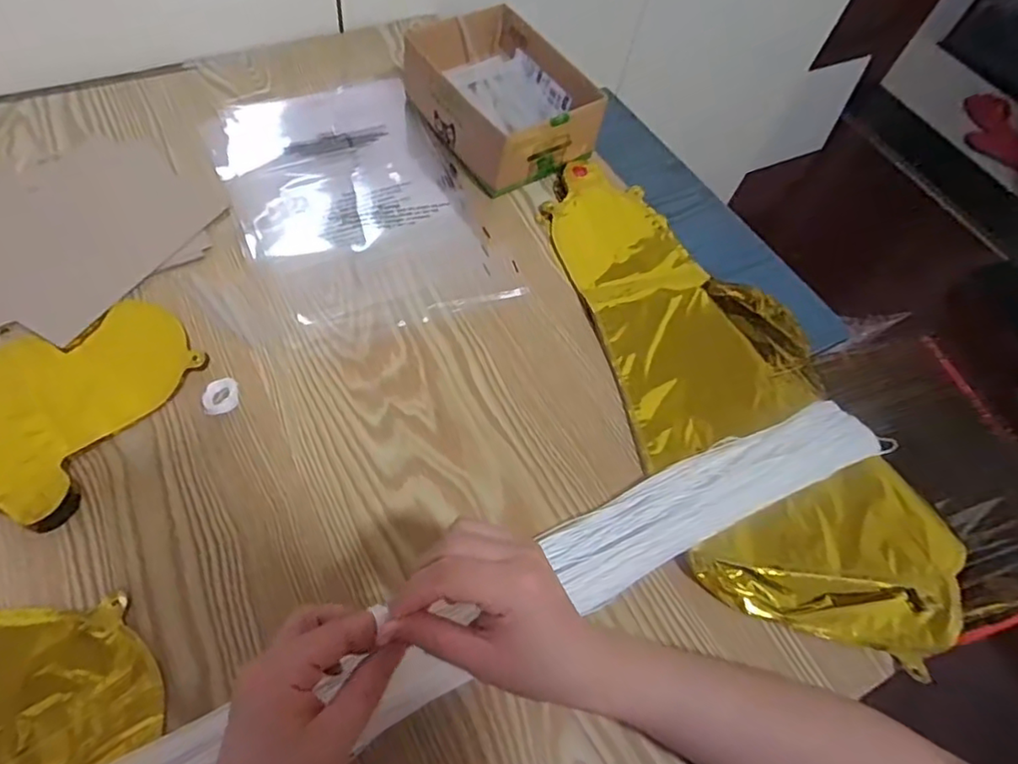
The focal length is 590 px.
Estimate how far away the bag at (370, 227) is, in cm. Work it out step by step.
Edges: (226, 293), (528, 291)
Physical size ≈ 28.4 cm
Apparent size = √((528 − 226)² + (293 − 291)²) = 302 px
Depth = focal length × physical size ÷ apparent size = 590 × 28.4 ÷ 302 = 55.5 cm
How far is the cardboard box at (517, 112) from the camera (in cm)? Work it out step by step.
Edges: (424, 24), (556, 172)
Physical size ≈ 19.8 cm
Apparent size = √((556 − 424)² + (172 − 24)²) = 198 px
Depth = focal length × physical size ÷ apparent size = 590 × 19.8 ÷ 198 = 59.0 cm
